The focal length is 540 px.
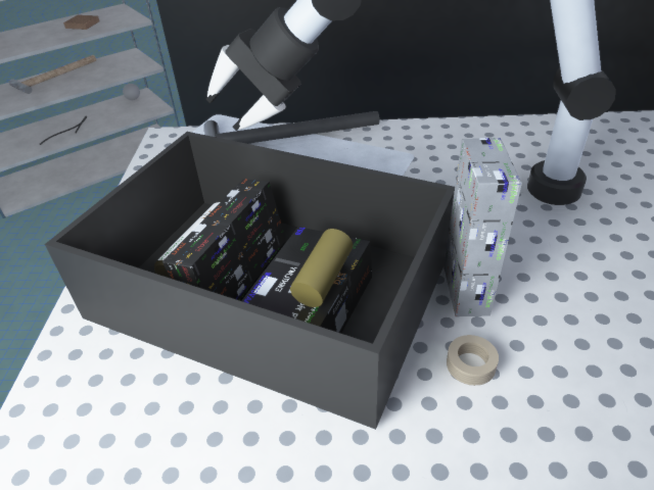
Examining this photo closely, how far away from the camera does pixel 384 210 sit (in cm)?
68.0

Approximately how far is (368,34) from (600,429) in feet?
3.005

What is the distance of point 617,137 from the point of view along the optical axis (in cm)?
92.1

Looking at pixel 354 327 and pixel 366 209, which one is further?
pixel 366 209

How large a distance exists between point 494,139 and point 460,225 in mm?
98

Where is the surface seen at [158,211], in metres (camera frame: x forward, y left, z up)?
(0.725, 0.227, 0.045)

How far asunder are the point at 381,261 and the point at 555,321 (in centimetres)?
22.0

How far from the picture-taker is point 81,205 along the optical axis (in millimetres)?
1991

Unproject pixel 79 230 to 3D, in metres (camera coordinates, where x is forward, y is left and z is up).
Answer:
(0.604, 0.279, 0.017)

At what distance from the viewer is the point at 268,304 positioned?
572mm

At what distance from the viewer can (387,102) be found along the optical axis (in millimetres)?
1260

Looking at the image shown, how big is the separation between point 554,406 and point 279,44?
0.503 meters

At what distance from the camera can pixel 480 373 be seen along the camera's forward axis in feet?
1.802

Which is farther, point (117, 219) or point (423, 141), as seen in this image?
point (423, 141)

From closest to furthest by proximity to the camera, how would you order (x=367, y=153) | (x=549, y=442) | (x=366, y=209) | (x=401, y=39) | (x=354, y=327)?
(x=549, y=442)
(x=354, y=327)
(x=366, y=209)
(x=367, y=153)
(x=401, y=39)

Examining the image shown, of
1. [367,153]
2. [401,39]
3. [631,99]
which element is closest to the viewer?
[367,153]

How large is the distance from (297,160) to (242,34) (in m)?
0.172

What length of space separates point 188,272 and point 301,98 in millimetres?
783

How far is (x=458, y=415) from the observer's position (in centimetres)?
53.5

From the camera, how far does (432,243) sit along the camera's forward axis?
0.568m

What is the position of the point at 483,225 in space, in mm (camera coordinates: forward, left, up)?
(540, -158, 20)

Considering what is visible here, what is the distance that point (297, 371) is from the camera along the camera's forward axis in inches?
20.43
